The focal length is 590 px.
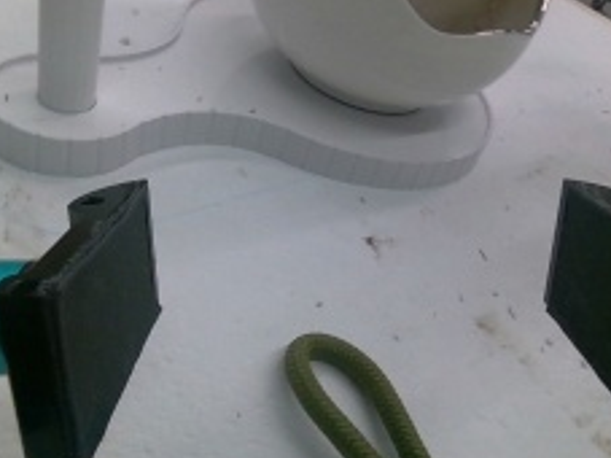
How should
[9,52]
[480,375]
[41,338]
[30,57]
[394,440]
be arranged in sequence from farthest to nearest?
[9,52] > [30,57] > [480,375] > [394,440] > [41,338]

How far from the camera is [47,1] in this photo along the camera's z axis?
18.4 cm

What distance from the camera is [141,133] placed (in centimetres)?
21.8

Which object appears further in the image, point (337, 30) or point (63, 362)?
point (337, 30)

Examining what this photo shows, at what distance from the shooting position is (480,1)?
0.279m

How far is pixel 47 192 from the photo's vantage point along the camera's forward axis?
196mm

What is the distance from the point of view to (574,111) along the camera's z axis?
0.397 meters

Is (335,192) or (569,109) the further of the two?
(569,109)

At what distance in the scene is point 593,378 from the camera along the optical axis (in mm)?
212

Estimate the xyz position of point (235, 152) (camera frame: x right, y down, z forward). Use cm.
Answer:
(-2.9, -3.2, 24.3)

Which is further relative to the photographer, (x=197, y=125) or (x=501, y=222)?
(x=501, y=222)

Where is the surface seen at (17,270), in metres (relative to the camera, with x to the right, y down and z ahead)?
(-0.037, 0.005, 0.076)

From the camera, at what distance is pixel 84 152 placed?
20.3 cm

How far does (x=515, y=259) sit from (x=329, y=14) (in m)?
0.128

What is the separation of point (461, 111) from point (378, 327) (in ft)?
0.518

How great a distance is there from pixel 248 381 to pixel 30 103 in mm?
126

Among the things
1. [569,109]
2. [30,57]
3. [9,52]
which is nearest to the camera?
[30,57]

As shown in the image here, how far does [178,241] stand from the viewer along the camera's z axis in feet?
0.650

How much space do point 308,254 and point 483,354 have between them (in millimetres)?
70

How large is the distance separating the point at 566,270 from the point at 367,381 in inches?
3.17

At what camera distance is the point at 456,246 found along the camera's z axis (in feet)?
0.801

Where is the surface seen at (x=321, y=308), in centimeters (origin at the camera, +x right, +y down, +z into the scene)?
(0.5, 2.6, 19.6)
